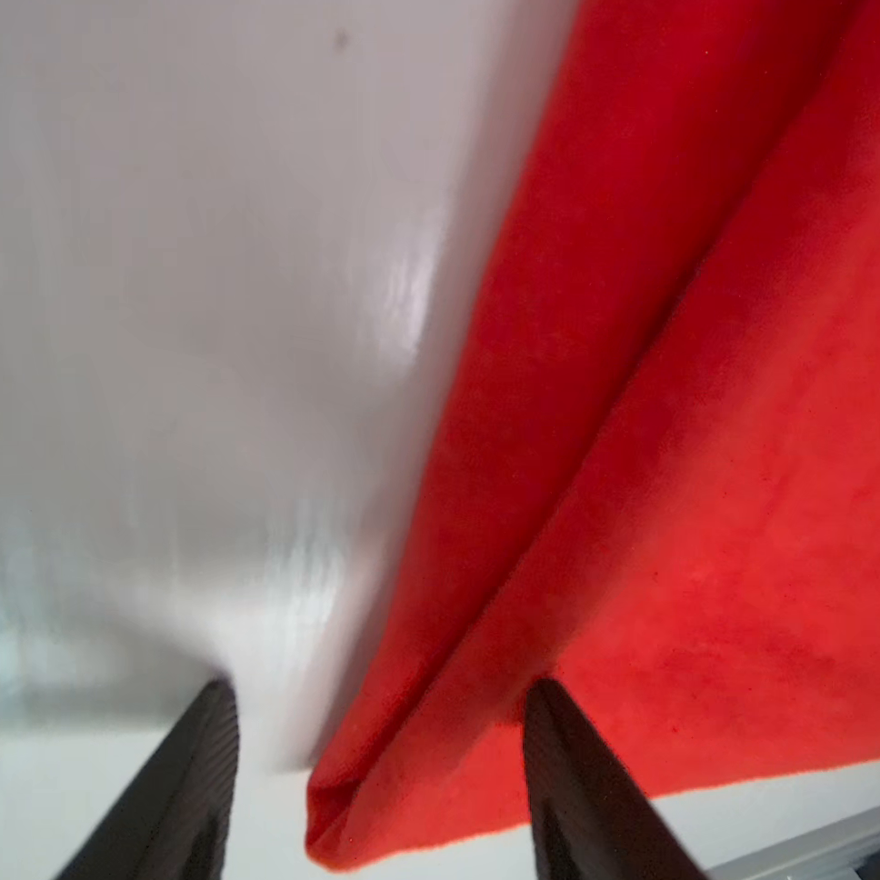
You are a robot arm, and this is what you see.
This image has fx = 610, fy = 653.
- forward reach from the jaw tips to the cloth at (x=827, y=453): 1.0 cm
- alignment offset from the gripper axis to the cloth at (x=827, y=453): 6.7 cm right, then 3.9 cm up
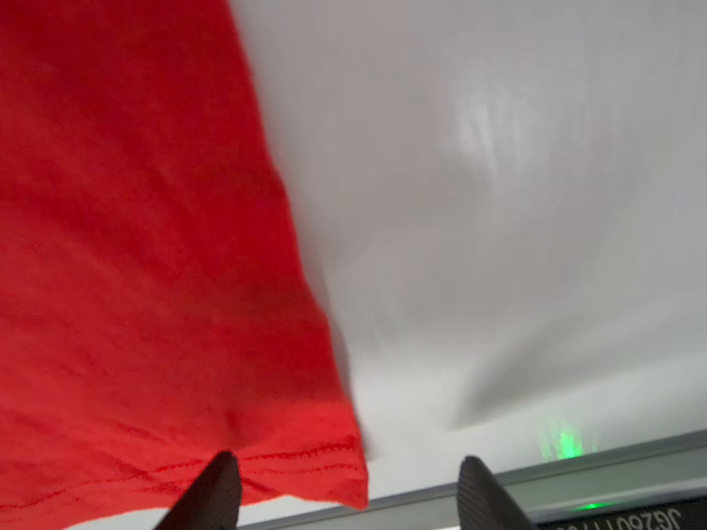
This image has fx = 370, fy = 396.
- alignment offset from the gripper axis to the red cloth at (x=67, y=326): 5.9 cm left, then 4.2 cm up
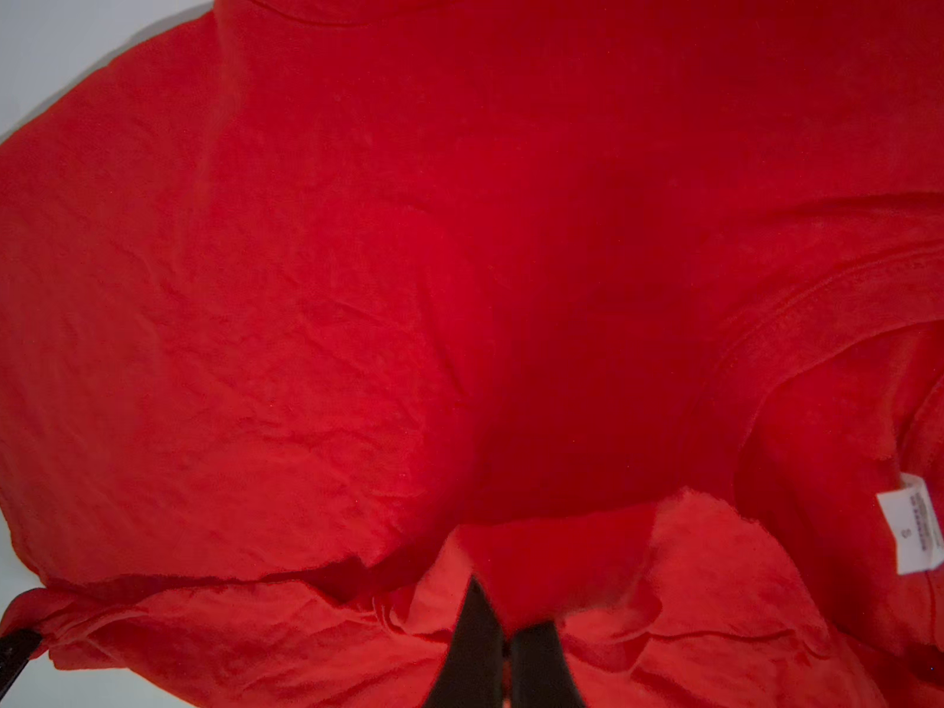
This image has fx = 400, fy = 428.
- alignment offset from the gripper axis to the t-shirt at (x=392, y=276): 4.8 cm left, then 3.5 cm up
